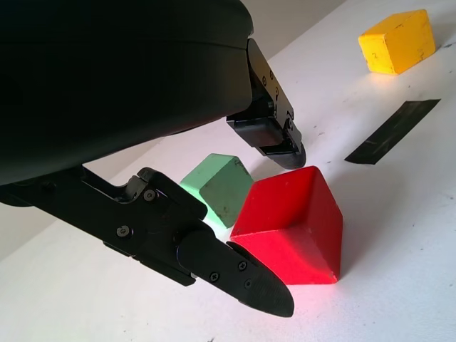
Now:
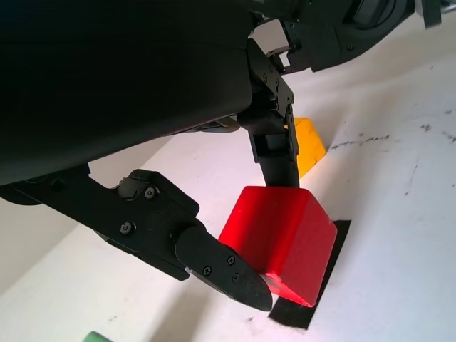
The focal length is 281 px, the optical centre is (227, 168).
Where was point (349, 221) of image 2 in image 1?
[438, 100]
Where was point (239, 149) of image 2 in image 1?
[343, 57]
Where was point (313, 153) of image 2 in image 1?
[420, 49]
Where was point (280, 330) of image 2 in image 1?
[351, 167]
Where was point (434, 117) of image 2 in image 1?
out of view
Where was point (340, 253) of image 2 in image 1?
[420, 121]
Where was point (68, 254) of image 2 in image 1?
[183, 137]
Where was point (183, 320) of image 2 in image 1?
[274, 164]
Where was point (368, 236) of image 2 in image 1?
[453, 109]
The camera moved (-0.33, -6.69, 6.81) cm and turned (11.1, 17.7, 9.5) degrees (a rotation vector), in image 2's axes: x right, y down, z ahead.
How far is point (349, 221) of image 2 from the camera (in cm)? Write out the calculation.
In image 1: (438, 100)
Lens distortion: small
With the camera's turn undone = (438, 100) rotated by (-11.1, -17.7, -9.5) degrees = (314, 140)
Disparity in y = 140 - 221 = -81 px
Pixels from centre = 140 - 168 = -28 px
Depth = (focal length · move down - pixels from centre · move ahead) / disparity = (281 · (-6.69) - (-28) · 6.81) / (-81) = (-1879.89 - (-190.68)) / (-81) = -1689.21 / (-81) = 20.9 cm
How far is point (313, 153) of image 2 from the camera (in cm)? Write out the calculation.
In image 1: (420, 49)
Lens distortion: small
With the camera's turn undone = (420, 49) rotated by (-11.1, -17.7, -9.5) degrees = (291, 102)
Disparity in y = 102 - 153 = -51 px
Pixels from centre = 102 - 168 = -66 px
Depth = (focal length · move down - pixels from centre · move ahead) / disparity = (281 · (-6.69) - (-66) · 6.81) / (-51) = (-1879.89 - (-449.46)) / (-51) = -1430.43 / (-51) = 28.0 cm
